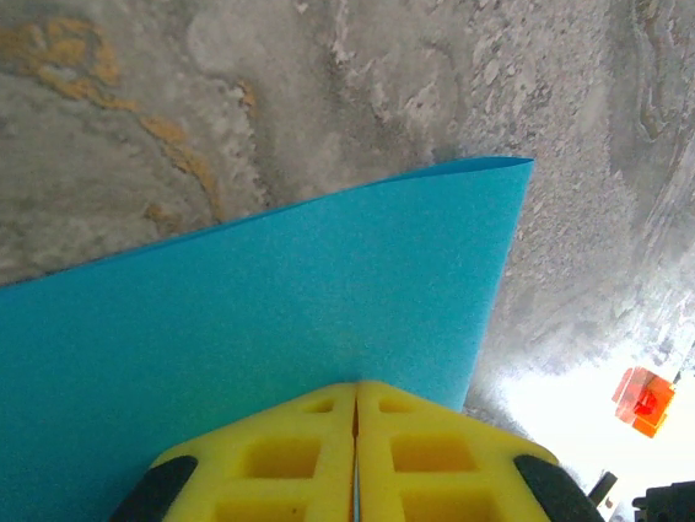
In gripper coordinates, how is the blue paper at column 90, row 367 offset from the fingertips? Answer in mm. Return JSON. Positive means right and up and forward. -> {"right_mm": -29, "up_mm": 35, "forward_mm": -28}
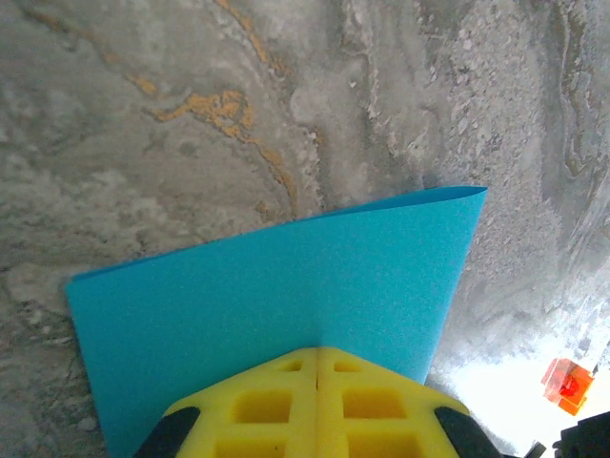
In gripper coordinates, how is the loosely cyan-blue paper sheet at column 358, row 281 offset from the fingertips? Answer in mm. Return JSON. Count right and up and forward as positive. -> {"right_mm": 10, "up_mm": 23, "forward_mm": 6}
